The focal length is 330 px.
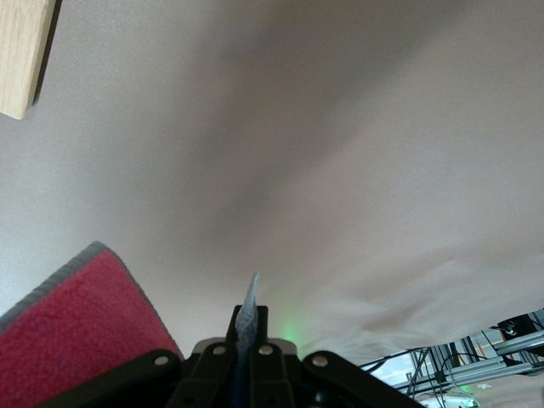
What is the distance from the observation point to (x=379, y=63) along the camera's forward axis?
249 mm

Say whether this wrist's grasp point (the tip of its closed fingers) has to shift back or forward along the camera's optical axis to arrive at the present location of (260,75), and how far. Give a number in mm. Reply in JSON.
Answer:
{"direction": "forward", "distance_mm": 86}

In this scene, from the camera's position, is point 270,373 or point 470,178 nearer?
point 270,373

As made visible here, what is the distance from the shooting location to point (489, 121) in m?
0.296

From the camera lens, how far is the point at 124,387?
3.78 inches

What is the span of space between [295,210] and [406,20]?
0.682 feet

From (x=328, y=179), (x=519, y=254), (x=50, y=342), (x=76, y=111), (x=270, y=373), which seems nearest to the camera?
(x=270, y=373)

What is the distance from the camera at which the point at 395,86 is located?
0.264m

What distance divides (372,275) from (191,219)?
0.933 feet

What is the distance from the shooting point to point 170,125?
278mm

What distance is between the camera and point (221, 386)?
9.5 cm

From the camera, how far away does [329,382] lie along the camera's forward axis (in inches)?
3.92

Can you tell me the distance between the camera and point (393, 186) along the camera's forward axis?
35.1cm

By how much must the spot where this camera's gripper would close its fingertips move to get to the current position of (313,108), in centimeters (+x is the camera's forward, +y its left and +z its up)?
(11.1, -4.3, 14.1)

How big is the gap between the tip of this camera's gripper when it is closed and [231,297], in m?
0.365

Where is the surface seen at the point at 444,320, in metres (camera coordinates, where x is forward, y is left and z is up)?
(0.652, -0.340, -0.229)

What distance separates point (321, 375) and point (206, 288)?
409 mm

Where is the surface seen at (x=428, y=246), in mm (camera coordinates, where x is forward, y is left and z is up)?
(443, -209, -55)

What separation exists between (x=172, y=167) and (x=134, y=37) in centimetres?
11.8

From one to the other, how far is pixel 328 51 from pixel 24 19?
0.200 m

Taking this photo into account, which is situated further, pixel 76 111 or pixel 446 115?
pixel 446 115

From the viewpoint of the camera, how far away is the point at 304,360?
0.366 feet

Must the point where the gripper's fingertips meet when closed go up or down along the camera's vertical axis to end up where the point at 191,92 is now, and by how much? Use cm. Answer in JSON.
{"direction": "up", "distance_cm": 14.8}

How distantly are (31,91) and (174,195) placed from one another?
0.146 metres

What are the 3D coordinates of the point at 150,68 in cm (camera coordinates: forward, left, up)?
(24.1, 9.1, 10.1)

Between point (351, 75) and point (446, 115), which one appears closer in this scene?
point (351, 75)

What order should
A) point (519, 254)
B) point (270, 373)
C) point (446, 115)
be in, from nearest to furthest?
point (270, 373) → point (446, 115) → point (519, 254)
